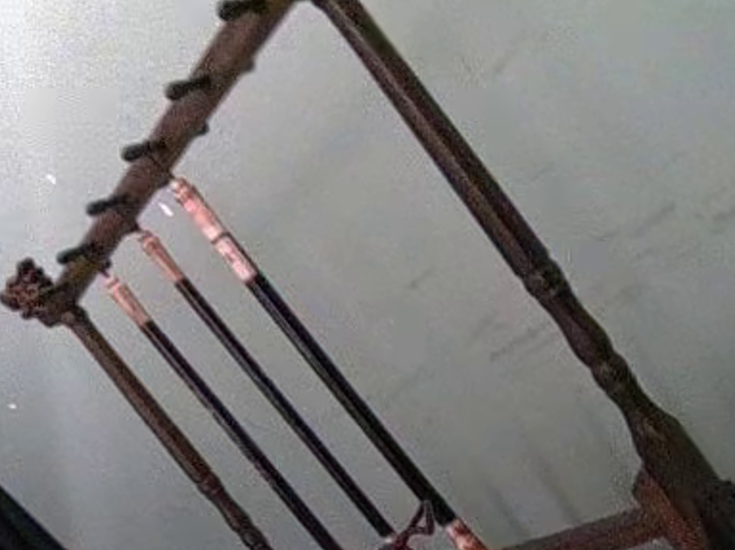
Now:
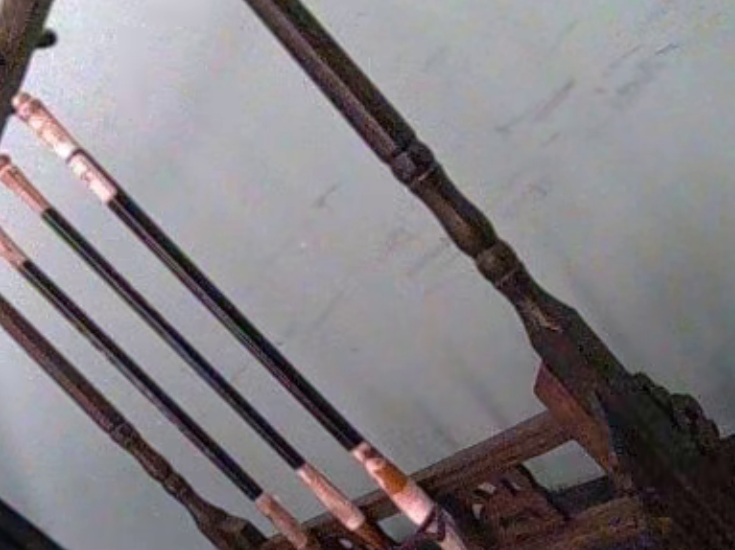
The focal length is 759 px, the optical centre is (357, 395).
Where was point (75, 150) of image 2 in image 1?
[223, 233]
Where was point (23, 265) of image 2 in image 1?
[146, 325]
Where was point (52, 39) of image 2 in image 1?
[205, 129]
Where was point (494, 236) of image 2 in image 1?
[611, 350]
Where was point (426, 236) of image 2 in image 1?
[515, 327]
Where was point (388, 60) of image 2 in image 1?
[500, 168]
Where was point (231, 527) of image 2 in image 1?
out of view
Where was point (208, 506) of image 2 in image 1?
out of view
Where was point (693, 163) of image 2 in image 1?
out of view
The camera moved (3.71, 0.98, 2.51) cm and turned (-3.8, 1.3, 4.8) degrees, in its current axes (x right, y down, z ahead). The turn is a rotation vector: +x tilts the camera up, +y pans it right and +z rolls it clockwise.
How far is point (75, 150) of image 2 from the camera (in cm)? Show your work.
In image 1: (223, 233)
Lens distortion: small
Corrected for the turn = (223, 233) rotated by (3.8, -1.3, -4.8) degrees = (187, 192)
Shift in x = 187 - 75 = 112 px
Pixels from centre = 187 - 357 = -170 px
Depth = (focal length * move right - pixels from centre * move ahead) / shift = (759 * 3.71 - (-170) * 2.51) / 112 = (2815.89 - (-426.7)) / 112 = 3242.59 / 112 = 29.0 cm
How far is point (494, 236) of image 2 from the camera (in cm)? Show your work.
In image 1: (611, 350)
Lens distortion: small
Corrected for the turn = (611, 350) rotated by (3.8, -1.3, -4.8) degrees = (587, 279)
Shift in x = 587 - 494 = 93 px
Pixels from centre = 587 - 357 = 230 px
Depth = (focal length * move right - pixels from centre * move ahead) / shift = (759 * 3.71 - 230 * 2.51) / 93 = (2815.89 - 577.3) / 93 = 2238.59 / 93 = 24.1 cm
